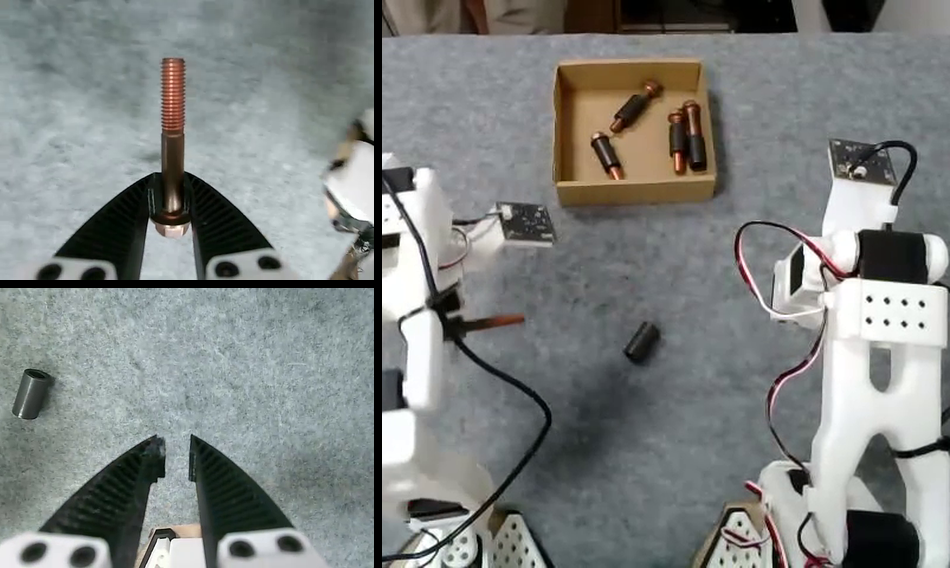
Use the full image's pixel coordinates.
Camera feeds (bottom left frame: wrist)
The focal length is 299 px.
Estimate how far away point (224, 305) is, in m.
0.202
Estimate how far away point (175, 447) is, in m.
0.235
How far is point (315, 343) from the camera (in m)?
0.205
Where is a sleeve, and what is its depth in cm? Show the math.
Pixel: (31, 393)
Edges: (24, 419), (40, 370)
Size in the image = sqrt((40 - 24)^2 + (419 - 370)^2) = 52 px
Physical size ≈ 3.8 cm
Distance = focal length * physical size / size in the image = 299 * 3.8 / 52 = 21.9 cm
